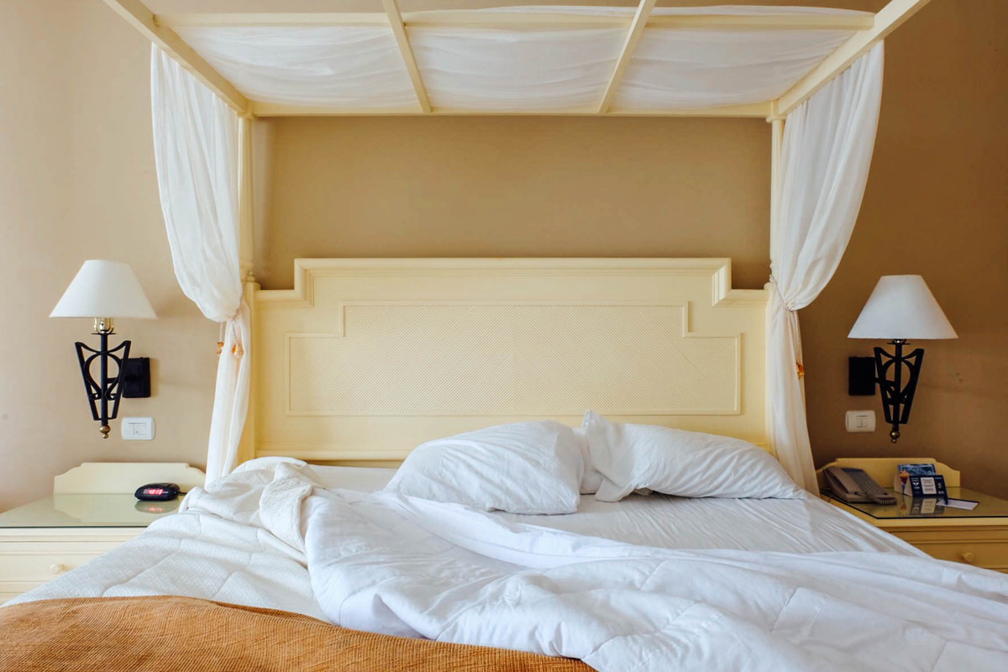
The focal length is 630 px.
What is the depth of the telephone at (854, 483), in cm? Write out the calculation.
Edges: (830, 490), (894, 496)
Physical size across the view ≈ 25.5 cm
Size in pixels = √((894 − 830)² + (496 − 490)²) = 64 px
Distance from the camera = focal length × physical size / size in pixels = 630 × 25.5 / 64 = 251.0 cm
